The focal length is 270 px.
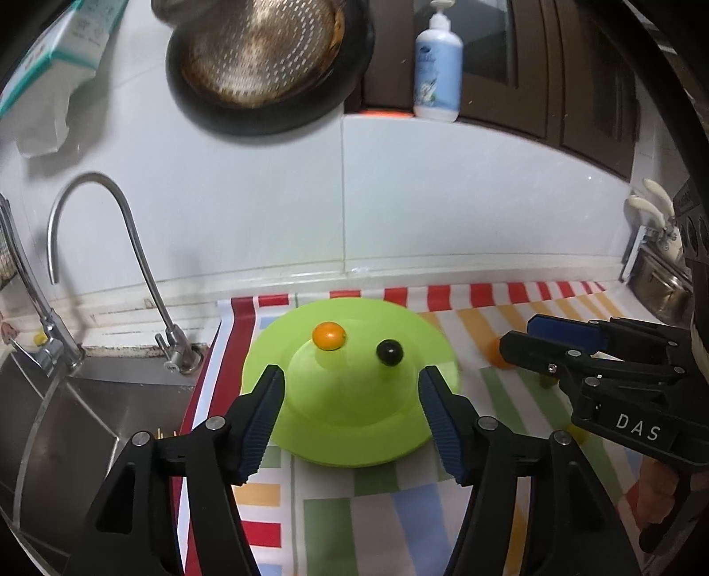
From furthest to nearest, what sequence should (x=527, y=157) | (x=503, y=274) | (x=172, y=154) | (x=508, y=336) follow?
(x=503, y=274), (x=527, y=157), (x=172, y=154), (x=508, y=336)

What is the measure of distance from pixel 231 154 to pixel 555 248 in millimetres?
531

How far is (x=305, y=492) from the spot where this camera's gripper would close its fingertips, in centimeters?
13.3

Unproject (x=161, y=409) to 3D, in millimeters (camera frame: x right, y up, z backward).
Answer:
(-228, -130, -249)

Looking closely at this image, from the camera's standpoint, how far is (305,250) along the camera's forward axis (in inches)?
13.47

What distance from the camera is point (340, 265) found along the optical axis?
362 mm

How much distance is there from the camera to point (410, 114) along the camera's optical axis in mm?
286

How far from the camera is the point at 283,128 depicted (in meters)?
0.240

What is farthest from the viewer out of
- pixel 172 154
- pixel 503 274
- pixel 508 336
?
pixel 503 274

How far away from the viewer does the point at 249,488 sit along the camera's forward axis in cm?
17.5

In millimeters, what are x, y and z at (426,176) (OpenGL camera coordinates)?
(92, 154, -302)

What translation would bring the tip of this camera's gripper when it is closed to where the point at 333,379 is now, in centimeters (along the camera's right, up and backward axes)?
(-1.8, -4.6, -13.9)

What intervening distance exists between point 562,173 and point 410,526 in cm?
50.4

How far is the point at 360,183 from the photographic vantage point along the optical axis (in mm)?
299

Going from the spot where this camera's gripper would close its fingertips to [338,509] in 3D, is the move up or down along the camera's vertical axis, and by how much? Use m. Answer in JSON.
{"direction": "down", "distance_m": 0.127}

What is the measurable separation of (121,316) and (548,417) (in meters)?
0.610

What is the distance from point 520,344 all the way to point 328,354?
0.690 feet

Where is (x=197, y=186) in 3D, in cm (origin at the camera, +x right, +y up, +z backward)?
(-18.4, 13.7, -26.8)

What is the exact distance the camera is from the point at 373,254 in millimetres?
359

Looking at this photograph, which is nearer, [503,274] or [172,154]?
[172,154]

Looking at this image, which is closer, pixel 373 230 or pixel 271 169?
pixel 271 169

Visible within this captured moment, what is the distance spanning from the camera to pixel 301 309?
0.337 m

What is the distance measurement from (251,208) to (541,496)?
347 millimetres

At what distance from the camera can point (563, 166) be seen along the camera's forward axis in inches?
11.70

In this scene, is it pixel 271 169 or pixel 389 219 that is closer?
pixel 271 169

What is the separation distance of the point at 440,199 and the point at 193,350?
0.378 meters

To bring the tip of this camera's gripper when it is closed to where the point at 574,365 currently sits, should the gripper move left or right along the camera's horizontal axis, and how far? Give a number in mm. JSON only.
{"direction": "right", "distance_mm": 95}
